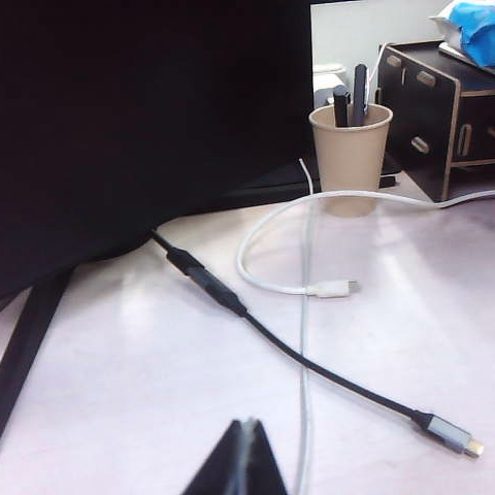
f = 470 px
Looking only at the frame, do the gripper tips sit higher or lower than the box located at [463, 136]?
Lower.
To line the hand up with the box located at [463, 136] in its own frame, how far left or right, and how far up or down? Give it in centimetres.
Right by 15.8 centimetres, down by 3.7 centimetres.
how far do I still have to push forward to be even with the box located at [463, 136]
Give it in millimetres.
356 millimetres.
